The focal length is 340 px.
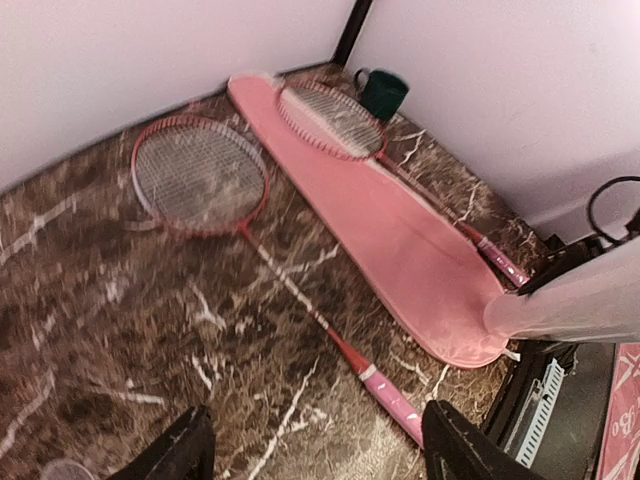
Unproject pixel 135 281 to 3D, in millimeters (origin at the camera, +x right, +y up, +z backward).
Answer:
(-213, -49, -376)

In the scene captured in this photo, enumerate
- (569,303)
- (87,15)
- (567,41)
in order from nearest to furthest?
1. (569,303)
2. (87,15)
3. (567,41)

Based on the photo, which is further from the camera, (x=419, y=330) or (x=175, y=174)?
(x=175, y=174)

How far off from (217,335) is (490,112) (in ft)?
2.386

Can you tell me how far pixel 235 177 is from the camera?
0.506m

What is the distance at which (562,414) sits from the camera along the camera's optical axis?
429 mm

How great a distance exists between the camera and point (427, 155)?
0.691 meters

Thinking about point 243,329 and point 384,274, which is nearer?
point 243,329

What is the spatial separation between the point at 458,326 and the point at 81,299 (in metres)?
0.505

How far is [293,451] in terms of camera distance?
1.064 feet

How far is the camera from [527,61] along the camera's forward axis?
21.92 inches

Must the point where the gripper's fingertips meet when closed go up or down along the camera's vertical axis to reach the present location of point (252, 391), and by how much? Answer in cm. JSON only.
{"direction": "down", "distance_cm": 11.1}

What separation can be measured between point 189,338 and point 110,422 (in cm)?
13.4

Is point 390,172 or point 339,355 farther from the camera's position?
point 390,172

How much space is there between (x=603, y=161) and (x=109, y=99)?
0.953 m

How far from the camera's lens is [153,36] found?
1.417 ft

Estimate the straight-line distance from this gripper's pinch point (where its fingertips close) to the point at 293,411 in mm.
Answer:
292

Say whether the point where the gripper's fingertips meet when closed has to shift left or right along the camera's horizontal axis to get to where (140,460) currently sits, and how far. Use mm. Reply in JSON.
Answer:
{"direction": "left", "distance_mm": 41}

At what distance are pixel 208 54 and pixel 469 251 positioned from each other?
584mm

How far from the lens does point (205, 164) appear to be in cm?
50.4

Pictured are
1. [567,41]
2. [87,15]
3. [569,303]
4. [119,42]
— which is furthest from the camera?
[567,41]

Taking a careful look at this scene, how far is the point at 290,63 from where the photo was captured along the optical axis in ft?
2.433

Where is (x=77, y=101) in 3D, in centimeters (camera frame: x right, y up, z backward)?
(-35.4, 21.1, -40.6)

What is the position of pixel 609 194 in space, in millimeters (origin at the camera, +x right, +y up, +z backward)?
(655, 103, -552)

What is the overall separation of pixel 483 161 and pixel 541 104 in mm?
212

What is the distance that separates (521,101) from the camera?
614 millimetres

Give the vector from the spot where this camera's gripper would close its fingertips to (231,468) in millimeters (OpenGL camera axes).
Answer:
(-86, -182, -205)
